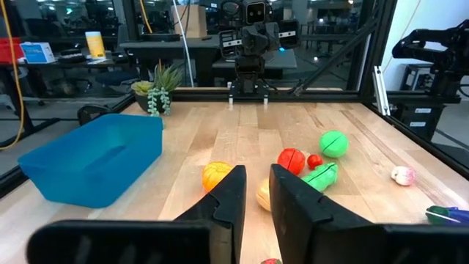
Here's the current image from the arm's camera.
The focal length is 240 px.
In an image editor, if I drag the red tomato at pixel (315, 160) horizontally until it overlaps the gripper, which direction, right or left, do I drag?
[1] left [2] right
[1] left
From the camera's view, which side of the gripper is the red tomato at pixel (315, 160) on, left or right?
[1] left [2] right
[2] right
